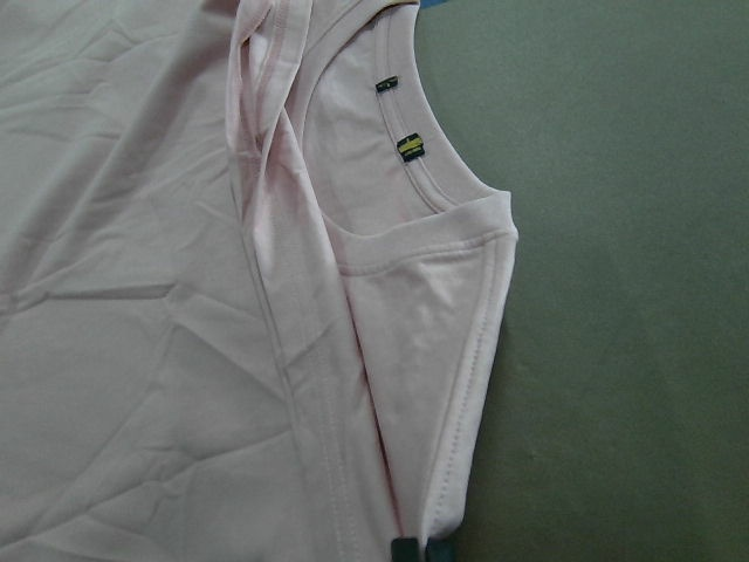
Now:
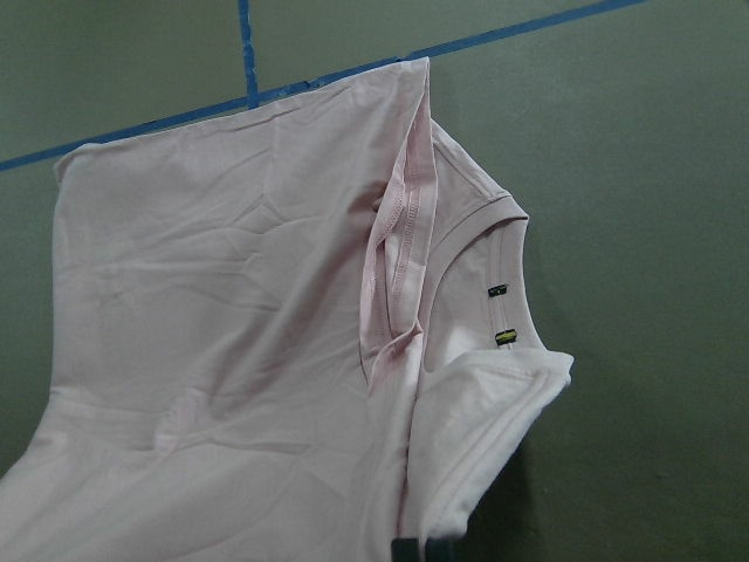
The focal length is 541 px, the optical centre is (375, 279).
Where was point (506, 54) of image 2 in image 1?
out of view
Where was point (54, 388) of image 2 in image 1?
out of view
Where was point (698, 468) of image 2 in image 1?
out of view
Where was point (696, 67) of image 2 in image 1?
out of view
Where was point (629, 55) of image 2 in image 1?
out of view
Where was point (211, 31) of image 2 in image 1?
out of view
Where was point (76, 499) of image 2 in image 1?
out of view
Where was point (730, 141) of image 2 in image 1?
out of view
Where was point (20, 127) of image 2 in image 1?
out of view
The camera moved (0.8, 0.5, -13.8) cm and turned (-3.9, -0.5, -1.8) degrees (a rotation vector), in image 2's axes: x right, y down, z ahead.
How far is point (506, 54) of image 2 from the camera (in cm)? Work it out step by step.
In image 1: out of view, so can't triangulate
Depth by eye ≈ 42.3 cm
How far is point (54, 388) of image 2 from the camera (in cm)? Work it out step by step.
In image 1: out of view, so can't triangulate
Depth by eye ≈ 40.6 cm
